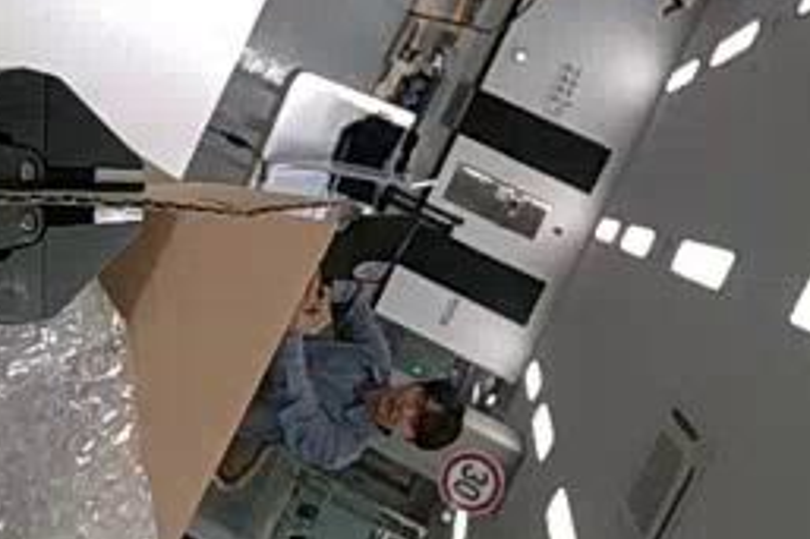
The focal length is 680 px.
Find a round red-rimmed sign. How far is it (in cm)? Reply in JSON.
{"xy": [474, 474], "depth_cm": 476.5}
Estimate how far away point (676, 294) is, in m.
5.477
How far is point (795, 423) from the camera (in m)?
3.059
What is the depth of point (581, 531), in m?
5.010
